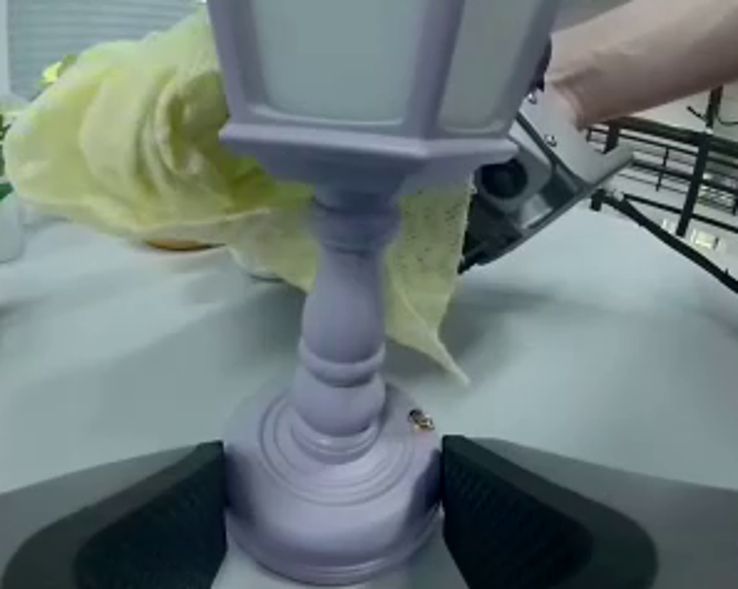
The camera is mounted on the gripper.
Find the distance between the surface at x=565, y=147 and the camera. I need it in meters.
Close to 0.124 m.

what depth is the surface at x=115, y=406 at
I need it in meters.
Approximately 0.132 m.

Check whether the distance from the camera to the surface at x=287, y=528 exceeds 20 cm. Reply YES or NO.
NO

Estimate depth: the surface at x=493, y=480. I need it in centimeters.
It's 7.5 cm away.

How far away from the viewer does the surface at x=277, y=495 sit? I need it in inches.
Maybe 3.5 in.

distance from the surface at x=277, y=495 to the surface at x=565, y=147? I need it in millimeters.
Approximately 145 mm.

